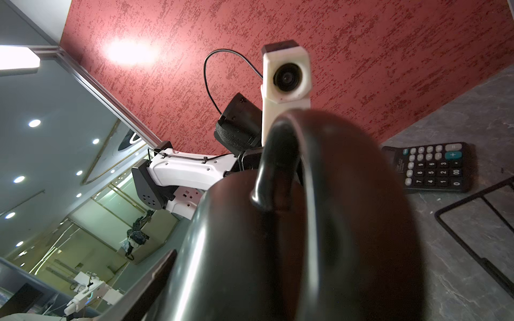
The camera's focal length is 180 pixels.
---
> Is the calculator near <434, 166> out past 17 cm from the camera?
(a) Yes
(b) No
a
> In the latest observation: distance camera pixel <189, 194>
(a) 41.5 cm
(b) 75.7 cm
a
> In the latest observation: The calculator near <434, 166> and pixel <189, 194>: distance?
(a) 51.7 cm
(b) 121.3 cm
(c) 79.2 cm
a
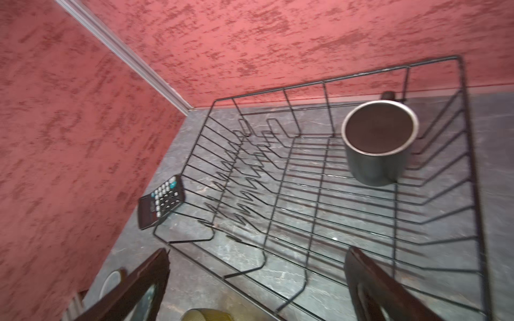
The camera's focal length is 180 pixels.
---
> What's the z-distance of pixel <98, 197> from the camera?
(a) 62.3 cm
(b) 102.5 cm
a
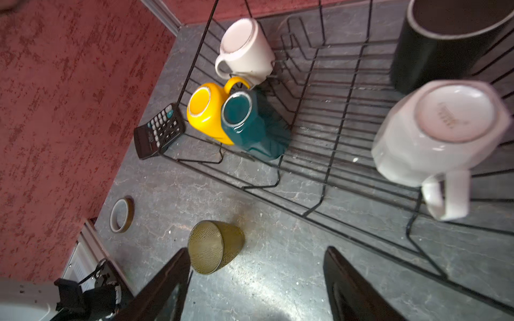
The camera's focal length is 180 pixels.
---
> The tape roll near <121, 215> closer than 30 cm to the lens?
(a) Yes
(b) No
b
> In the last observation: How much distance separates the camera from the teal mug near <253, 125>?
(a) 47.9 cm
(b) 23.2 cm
b
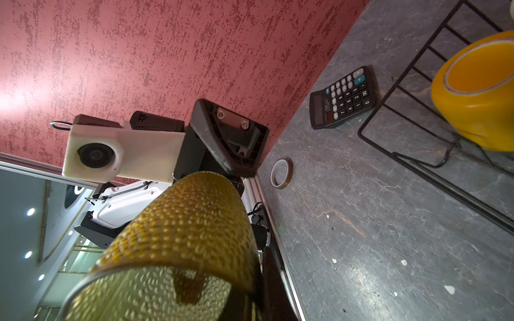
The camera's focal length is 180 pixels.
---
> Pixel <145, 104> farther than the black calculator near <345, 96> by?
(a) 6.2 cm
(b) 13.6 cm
b
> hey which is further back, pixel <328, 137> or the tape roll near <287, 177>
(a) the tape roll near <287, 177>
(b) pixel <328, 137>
a
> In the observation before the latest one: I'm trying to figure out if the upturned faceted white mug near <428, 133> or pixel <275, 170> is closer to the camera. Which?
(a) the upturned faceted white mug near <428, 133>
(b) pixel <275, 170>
a
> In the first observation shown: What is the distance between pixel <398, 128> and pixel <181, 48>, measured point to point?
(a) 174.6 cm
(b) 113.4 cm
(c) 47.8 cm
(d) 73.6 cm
d
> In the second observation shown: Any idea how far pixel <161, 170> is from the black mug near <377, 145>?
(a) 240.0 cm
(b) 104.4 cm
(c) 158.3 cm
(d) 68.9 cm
d
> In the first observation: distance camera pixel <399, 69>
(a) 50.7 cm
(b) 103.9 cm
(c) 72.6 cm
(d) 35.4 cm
a
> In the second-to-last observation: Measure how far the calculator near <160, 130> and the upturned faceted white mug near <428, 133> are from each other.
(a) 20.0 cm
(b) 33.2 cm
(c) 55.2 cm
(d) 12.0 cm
c
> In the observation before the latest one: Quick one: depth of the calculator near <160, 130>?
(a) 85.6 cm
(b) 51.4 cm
b
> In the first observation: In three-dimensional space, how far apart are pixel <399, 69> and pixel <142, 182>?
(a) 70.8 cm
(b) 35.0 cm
a
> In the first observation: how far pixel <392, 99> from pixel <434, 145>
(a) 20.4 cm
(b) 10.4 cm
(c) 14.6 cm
a
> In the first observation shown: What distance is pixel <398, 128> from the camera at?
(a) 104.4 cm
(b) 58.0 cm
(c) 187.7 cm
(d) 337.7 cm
b
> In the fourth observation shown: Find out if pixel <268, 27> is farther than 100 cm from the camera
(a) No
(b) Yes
a
